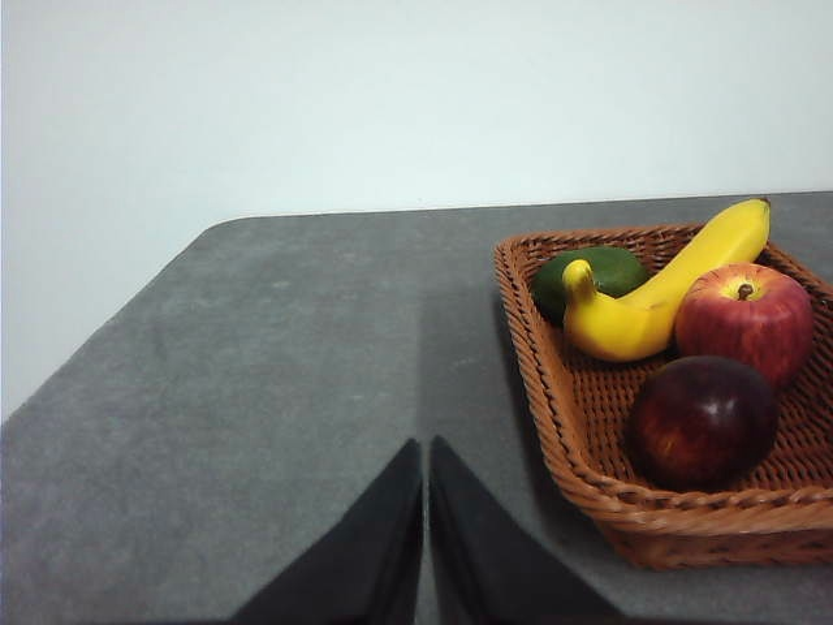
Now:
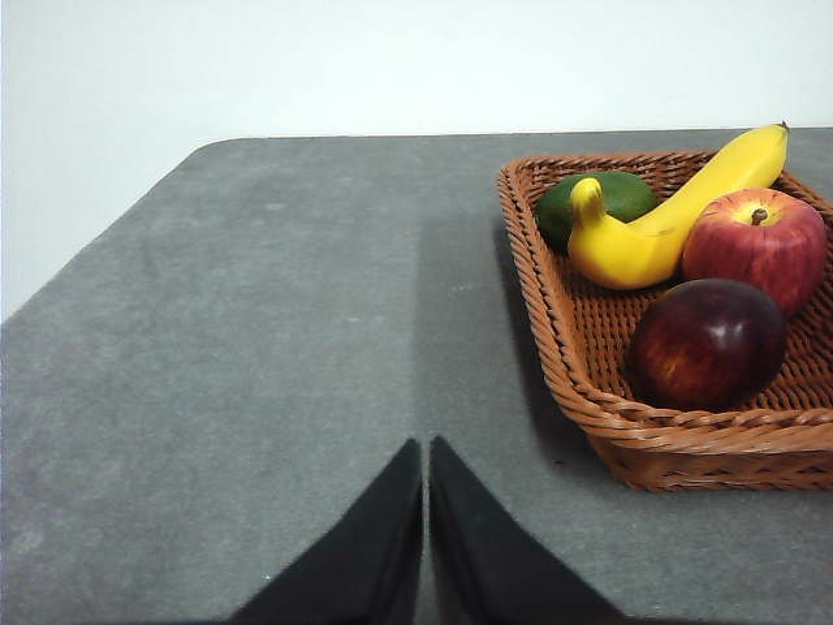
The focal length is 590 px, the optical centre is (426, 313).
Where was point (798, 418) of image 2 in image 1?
[791, 497]
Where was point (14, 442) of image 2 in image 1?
[27, 531]
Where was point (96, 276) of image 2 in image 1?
[109, 359]
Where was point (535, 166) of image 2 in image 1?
[530, 242]
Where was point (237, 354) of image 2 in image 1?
[244, 436]
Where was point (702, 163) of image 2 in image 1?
[690, 236]
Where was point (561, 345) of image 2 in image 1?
[559, 426]
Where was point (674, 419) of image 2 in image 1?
[671, 501]
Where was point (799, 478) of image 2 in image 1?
[800, 553]
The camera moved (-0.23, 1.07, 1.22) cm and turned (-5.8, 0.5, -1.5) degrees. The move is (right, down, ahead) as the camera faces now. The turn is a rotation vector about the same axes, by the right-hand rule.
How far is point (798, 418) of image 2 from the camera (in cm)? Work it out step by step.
In image 1: (791, 497)
Lens distortion: small
Without the rotation = (791, 497) rotated by (5.8, -0.5, 1.5) degrees = (770, 442)
Shift in x = 770 - 798 = -28 px
Pixels from centre = 770 - 426 = 344 px
Depth = (focal length × move right - pixels from centre × move ahead) / shift = (590 × (-0.23) - 344 × 1.22) / (-28) = (-135.7 - 419.68) / (-28) = -555.38 / (-28) = 19.8 cm
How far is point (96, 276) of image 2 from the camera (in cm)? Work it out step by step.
In image 1: (109, 359)
Lens distortion: small
Without the rotation = (109, 359) rotated by (5.8, -0.5, 1.5) degrees = (103, 291)
Shift in y = 291 - 276 = 15 px
Pixels from centre = 291 - 313 = -22 px
Depth = (focal length × move down - pixels from centre × move ahead) / shift = (590 × 1.07 - (-22) × 1.22) / 15 = (631.3 - (-26.84)) / 15 = 658.14 / 15 = 43.9 cm
